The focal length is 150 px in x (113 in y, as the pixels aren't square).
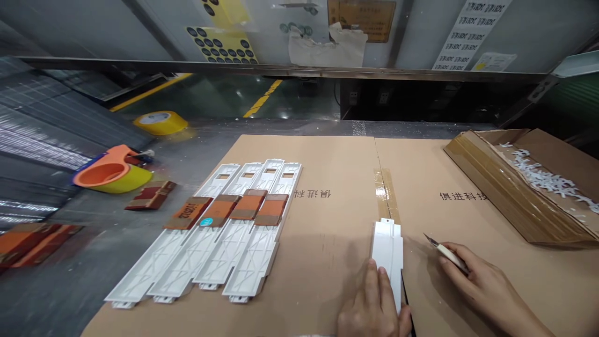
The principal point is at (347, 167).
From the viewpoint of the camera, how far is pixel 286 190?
0.357m

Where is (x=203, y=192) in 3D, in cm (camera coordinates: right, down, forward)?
(-33.7, 7.6, 34.7)

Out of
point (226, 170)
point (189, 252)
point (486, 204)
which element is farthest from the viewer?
point (226, 170)

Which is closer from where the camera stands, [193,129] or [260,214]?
[260,214]

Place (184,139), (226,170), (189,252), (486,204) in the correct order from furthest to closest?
(184,139) > (226,170) > (486,204) > (189,252)

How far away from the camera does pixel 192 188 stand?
367 millimetres

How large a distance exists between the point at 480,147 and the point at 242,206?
0.577 metres

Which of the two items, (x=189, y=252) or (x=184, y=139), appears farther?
(x=184, y=139)

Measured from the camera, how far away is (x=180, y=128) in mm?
521

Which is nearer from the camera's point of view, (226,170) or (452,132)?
(226,170)

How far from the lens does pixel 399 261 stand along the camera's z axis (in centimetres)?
25.5

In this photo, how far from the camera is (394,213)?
12.87 inches

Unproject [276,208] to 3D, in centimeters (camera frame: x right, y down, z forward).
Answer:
(-14.6, 10.9, 30.3)

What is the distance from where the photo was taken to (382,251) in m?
0.265

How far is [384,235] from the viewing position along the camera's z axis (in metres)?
0.281

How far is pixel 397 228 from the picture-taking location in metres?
0.288

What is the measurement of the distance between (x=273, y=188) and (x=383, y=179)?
272 mm

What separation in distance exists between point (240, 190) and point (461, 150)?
590 millimetres

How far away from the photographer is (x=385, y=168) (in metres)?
0.407

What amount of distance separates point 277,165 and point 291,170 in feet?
0.152

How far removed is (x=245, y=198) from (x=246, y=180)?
7.5cm

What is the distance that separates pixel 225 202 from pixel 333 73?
525 mm

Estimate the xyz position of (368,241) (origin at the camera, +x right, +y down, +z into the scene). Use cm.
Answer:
(4.0, 18.7, 28.6)
